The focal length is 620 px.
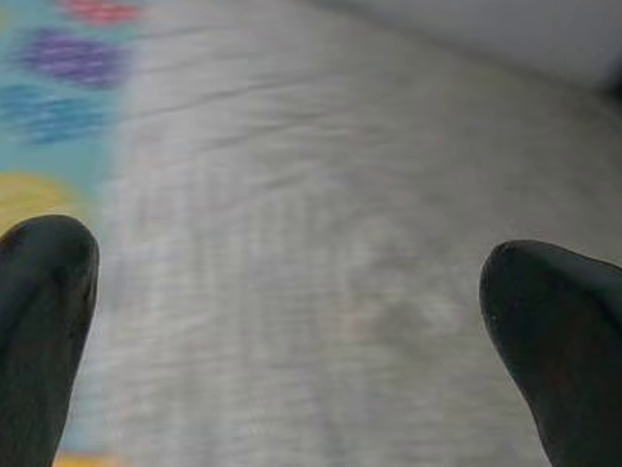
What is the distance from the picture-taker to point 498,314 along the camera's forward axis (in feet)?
0.34

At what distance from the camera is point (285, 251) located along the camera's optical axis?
2.265 ft

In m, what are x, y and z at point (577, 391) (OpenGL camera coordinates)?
(0.033, -0.020, -0.081)

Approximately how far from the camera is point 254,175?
78.2 cm

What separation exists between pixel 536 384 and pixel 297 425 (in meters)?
0.46

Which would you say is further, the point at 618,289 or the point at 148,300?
the point at 148,300

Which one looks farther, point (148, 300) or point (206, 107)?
point (206, 107)

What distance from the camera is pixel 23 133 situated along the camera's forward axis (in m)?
0.67

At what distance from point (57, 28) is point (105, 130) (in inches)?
9.88

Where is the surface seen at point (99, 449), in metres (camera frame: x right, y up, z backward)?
(-0.153, -0.157, -0.439)

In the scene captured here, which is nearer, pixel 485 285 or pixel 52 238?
pixel 52 238

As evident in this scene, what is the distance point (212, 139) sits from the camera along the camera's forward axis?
81.0cm

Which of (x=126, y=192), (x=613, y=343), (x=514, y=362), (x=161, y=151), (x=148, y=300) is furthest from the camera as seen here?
(x=161, y=151)

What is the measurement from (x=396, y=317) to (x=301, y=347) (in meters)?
0.13

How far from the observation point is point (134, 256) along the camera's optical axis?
0.60 metres

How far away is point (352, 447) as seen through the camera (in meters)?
0.53

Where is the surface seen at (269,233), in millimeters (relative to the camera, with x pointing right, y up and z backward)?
(-47, 0, -707)

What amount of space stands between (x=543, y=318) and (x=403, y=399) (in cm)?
52.8

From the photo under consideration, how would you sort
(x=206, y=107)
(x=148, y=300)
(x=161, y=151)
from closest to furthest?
(x=148, y=300)
(x=161, y=151)
(x=206, y=107)

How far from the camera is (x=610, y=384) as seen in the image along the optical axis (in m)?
0.07

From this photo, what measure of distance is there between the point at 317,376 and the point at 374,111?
616 mm

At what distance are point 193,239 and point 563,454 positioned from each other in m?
0.58

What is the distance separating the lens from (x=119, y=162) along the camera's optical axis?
696mm
